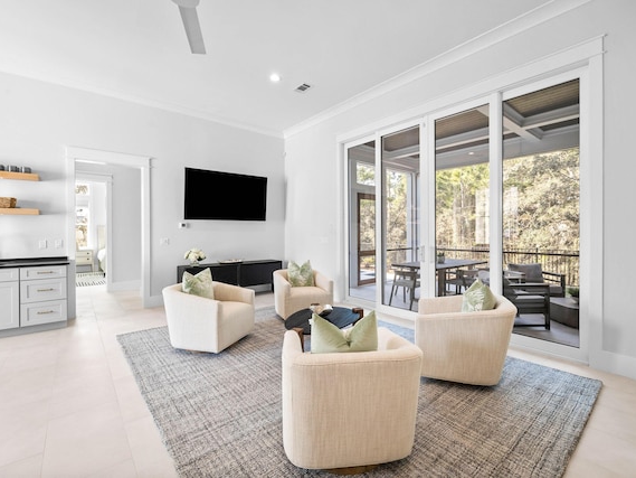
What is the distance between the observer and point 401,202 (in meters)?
4.52

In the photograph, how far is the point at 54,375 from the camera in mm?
2866

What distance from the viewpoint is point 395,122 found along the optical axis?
4.45m

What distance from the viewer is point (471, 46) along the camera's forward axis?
349 cm

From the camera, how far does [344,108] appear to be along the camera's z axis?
523 cm

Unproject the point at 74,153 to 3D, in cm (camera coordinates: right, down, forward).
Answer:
(-345, -121, 468)

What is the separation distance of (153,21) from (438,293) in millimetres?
4334

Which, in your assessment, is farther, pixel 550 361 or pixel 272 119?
pixel 272 119

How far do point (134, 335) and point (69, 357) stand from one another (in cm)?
68

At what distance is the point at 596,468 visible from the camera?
5.41 ft

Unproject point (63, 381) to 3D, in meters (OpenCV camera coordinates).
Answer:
(-2.12, 1.19, 2.76)

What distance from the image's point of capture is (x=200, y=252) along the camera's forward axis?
549cm

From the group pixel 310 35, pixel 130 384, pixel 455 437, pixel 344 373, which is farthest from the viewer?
pixel 310 35

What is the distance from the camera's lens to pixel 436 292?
4.04m

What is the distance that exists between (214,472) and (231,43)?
12.7 ft

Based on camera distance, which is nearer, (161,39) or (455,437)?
(455,437)

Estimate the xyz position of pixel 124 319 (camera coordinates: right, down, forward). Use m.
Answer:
(-2.72, 1.14, 4.63)

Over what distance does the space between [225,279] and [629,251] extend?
5250 mm

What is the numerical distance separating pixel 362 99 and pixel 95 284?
686cm

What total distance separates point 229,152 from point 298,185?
1.42 m

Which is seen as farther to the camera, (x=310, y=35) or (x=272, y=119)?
(x=272, y=119)

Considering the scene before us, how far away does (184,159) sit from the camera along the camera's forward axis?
18.4 ft

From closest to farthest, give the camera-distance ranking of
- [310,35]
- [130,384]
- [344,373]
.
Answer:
[344,373] < [130,384] < [310,35]
